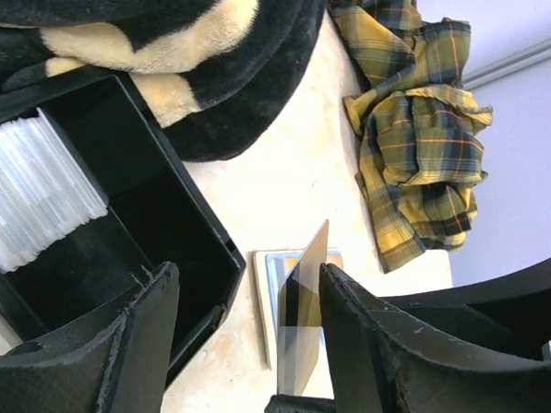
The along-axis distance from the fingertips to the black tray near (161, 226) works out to 8 centimetres.
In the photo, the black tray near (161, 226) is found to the left of the gripper.
